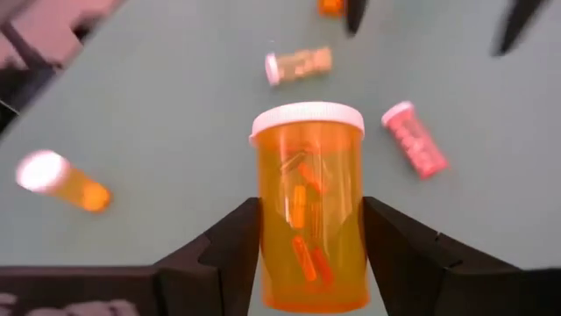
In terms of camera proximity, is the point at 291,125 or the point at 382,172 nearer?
the point at 291,125

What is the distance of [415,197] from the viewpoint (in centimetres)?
22.7

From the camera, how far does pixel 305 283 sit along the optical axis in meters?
0.083

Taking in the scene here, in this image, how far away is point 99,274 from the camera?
0.114ft

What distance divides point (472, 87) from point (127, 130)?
0.332 metres

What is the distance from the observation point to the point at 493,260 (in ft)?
0.200

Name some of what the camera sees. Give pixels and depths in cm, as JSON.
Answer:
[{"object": "orange bottle", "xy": [306, 211], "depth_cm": 8.7}]

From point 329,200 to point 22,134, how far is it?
313 mm

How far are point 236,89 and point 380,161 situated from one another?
15.2cm

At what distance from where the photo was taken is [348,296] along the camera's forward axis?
83 millimetres

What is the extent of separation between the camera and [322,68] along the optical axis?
0.280m

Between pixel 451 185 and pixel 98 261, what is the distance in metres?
0.282

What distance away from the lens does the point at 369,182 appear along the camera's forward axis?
0.234m

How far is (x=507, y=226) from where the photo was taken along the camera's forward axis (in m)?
0.215

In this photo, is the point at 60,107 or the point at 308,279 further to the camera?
the point at 60,107

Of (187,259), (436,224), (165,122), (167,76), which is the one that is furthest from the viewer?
(167,76)

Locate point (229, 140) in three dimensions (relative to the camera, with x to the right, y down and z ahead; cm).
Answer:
(-4.7, -1.7, 25.6)

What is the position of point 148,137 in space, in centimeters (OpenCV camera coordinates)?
(-12.2, -2.0, 25.9)
